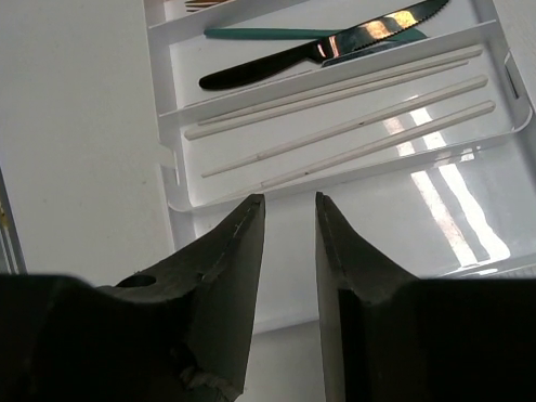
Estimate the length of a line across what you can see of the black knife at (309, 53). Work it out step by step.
Real span ≈ 20.4 cm
Opposite edges: (204, 89), (442, 8)
Apparent span = √((442 − 204)² + (89 − 8)²) = 251 px
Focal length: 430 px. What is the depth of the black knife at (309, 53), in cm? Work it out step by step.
Distance from the camera = focal length × real span / apparent span = 430 × 20.4 / 251 = 34.9 cm
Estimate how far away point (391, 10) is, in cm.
34.2
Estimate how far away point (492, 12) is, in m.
0.298
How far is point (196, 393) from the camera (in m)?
0.073
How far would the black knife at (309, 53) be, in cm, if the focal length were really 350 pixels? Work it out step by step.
Distance from the camera = focal length × real span / apparent span = 350 × 20.4 / 251 = 28.4 cm
